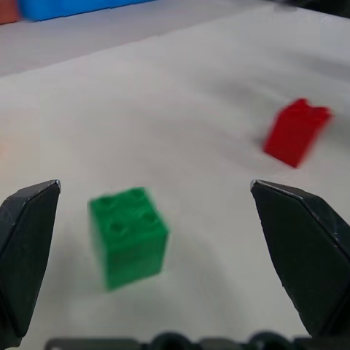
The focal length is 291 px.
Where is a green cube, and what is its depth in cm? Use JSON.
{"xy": [127, 234], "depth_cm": 12.6}
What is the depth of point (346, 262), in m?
0.061
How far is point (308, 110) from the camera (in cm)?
20.6
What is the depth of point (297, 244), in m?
0.077
